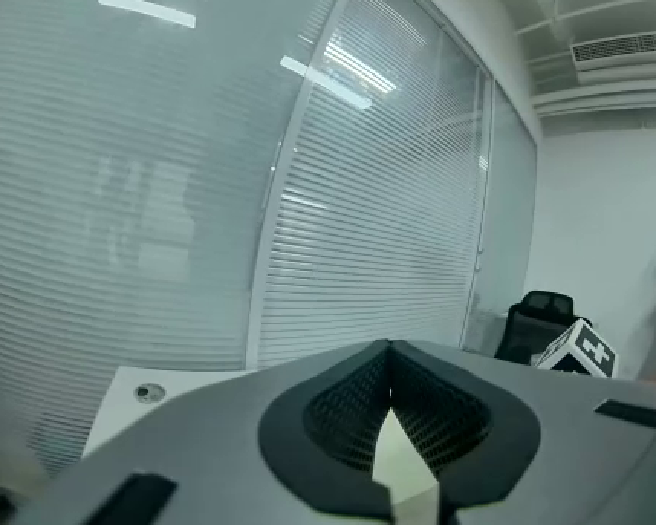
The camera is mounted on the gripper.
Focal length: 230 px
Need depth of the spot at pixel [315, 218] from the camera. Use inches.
24.5
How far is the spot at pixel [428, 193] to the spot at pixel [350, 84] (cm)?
48.4
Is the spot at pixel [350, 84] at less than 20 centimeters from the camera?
No
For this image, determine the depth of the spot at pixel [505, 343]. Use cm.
107.6
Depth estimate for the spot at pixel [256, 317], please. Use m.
0.591
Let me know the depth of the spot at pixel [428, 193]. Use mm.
796
